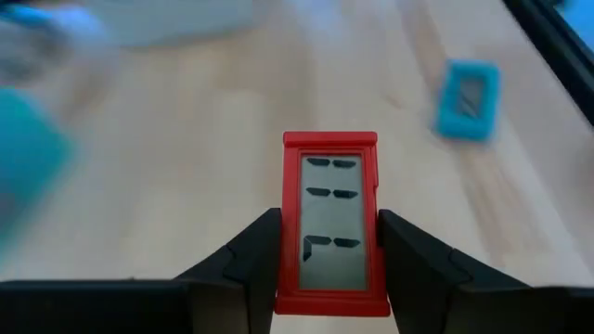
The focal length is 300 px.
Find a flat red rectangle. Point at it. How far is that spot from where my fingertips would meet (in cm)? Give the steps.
Where the fingertips would meet: pixel (327, 222), depth ≈ 11.0 cm
Flat red rectangle: pixel (330, 223), depth ≈ 9.7 cm
Forward = object depth − fingertip depth = 9.7 − 11.0 = -1.3 cm
Right of the fingertips ≈ 0.0 cm
Down from the fingertips ≈ -0.2 cm
Straight-line distance = √(forward² + right² + down²) = √((-1.3)² + 0.0² + (-0.2)²) = 1.3 cm
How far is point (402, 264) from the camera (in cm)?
7.9
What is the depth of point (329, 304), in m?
0.09
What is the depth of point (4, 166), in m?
0.24
